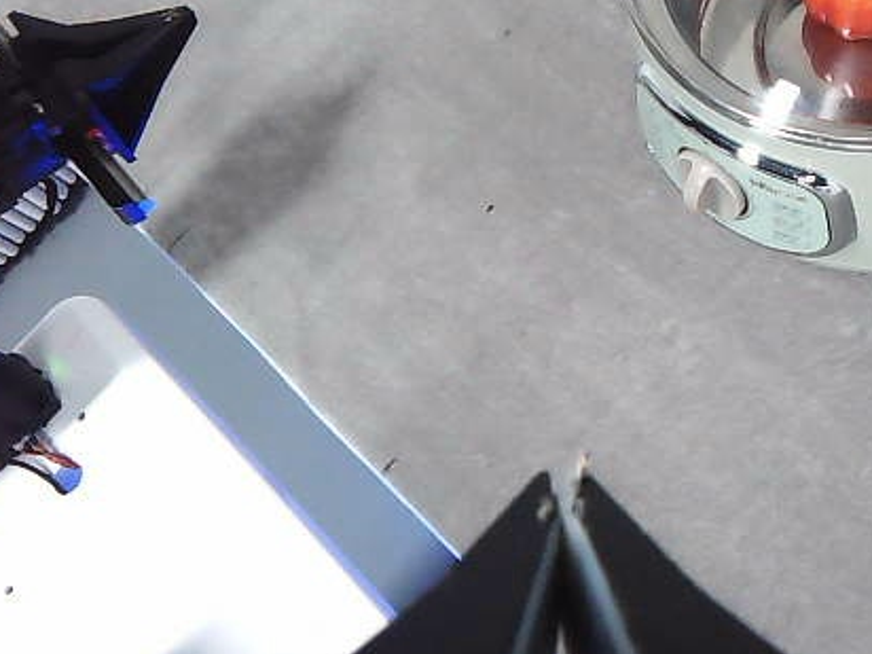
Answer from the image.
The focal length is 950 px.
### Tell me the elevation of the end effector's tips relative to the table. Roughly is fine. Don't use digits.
three hundred thirty-five millimetres

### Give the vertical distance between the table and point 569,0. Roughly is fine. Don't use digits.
zero millimetres

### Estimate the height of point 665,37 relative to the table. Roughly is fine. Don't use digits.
one hundred twenty-one millimetres

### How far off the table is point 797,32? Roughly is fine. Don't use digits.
thirty millimetres

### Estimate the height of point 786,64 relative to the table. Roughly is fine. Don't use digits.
twenty-seven millimetres

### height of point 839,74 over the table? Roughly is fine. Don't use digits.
thirty-four millimetres

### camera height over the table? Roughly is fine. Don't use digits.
four hundred sixty-four millimetres

